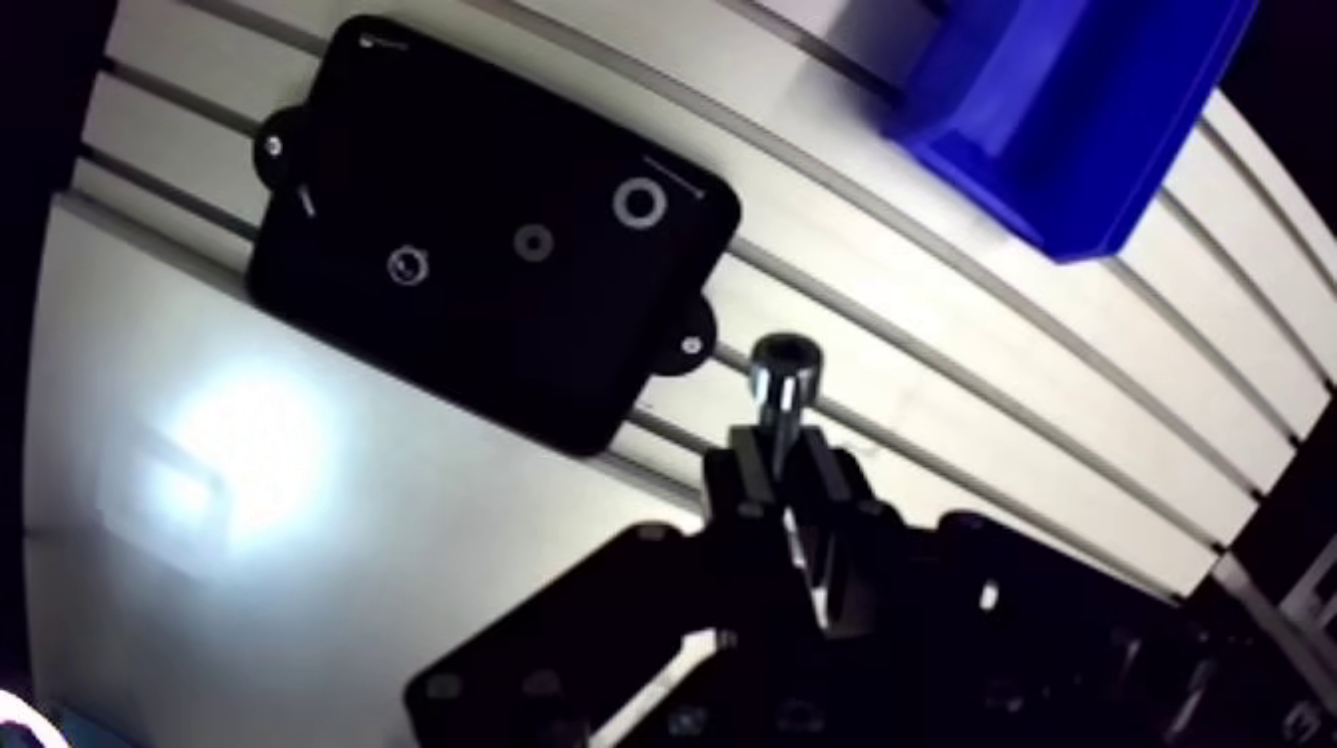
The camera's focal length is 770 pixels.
> Would you say the small washer at x=637, y=186 is wider than 2 inches? Yes or no?
No.
